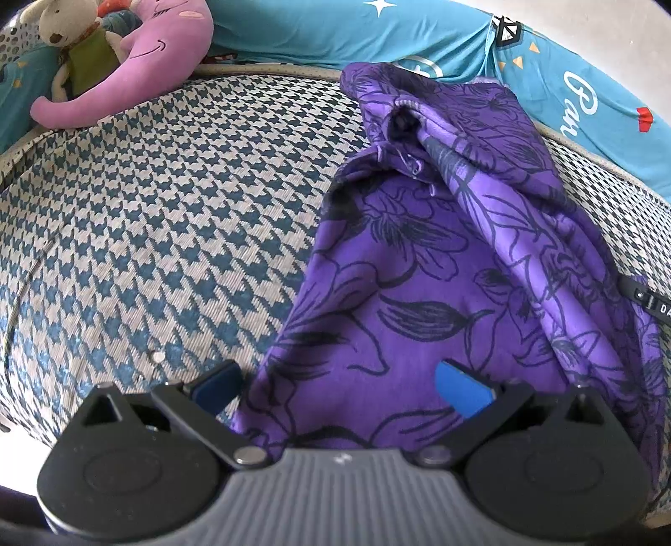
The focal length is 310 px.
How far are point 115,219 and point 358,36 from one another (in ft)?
1.418

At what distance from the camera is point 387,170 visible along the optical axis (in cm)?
25.1

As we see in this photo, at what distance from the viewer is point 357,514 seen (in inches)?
1.78

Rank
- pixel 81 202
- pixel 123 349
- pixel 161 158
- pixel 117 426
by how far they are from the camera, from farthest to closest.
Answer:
pixel 161 158
pixel 81 202
pixel 123 349
pixel 117 426

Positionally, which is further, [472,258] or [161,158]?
[161,158]

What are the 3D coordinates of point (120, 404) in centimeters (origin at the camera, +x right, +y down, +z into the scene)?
(-6.6, 3.5, 7.1)

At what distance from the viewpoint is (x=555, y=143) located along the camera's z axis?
1.225ft

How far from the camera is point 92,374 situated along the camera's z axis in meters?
0.134

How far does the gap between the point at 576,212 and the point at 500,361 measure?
0.424ft

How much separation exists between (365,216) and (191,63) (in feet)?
1.163

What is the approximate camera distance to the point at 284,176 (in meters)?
0.247

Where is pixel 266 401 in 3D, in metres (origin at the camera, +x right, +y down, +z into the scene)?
(-0.034, 0.051, 0.133)

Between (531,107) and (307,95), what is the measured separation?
36.2cm

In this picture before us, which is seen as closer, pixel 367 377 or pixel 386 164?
pixel 367 377

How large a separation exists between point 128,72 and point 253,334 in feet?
1.276

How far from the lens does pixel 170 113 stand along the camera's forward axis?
0.299m

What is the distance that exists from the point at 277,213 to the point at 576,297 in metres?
0.210

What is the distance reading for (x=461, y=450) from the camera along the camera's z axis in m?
0.062

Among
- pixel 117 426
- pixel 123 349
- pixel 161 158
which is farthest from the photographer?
pixel 161 158

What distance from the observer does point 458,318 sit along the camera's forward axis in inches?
6.88

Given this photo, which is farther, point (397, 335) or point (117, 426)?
point (397, 335)

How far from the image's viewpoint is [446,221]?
226 millimetres

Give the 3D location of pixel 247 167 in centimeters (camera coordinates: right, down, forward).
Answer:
(-8.3, -10.6, 25.1)
